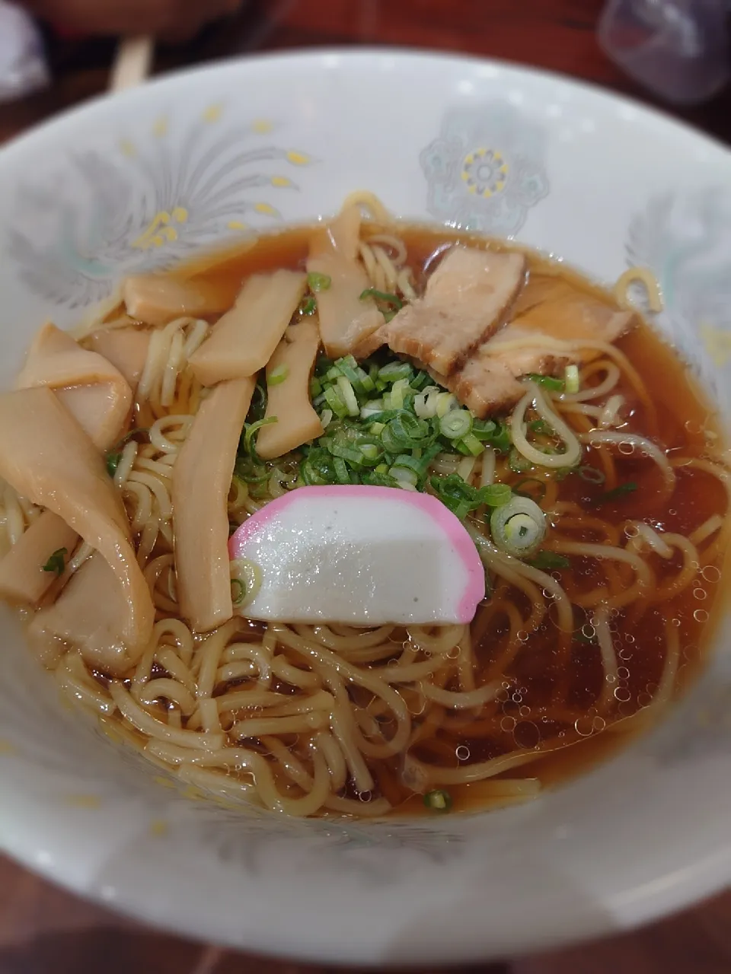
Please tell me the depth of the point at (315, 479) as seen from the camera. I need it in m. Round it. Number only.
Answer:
0.20
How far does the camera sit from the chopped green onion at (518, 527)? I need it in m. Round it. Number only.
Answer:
0.20
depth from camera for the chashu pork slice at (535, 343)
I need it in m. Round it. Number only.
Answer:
0.23
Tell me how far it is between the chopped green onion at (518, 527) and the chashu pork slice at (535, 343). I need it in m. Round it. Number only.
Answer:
0.05
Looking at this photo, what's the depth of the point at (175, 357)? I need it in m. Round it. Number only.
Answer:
0.22
